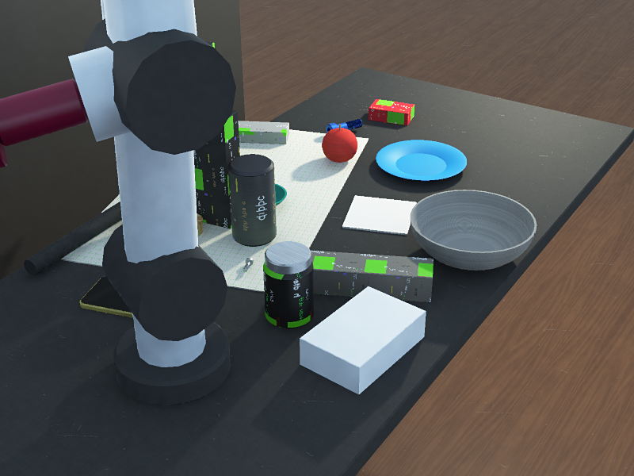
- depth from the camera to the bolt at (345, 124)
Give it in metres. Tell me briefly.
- Roughly 1.65 meters from the viewpoint.
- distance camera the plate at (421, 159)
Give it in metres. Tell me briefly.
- It's 1.56 meters away.
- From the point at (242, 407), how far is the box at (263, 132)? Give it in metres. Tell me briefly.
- It's about 0.69 meters.
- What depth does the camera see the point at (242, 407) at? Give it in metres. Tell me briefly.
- I'd say 1.03 meters.
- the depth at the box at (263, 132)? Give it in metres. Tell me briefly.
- Estimated at 1.61 meters.
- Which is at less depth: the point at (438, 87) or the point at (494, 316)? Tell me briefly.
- The point at (438, 87) is nearer the lens.
